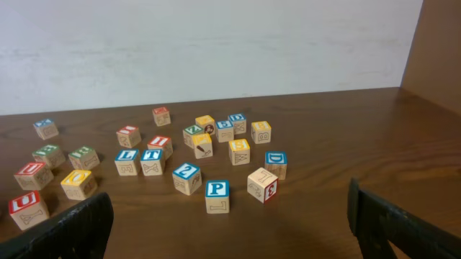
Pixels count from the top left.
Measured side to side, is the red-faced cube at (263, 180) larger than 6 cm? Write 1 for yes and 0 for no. 0
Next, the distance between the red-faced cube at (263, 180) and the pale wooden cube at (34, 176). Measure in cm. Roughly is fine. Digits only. 33
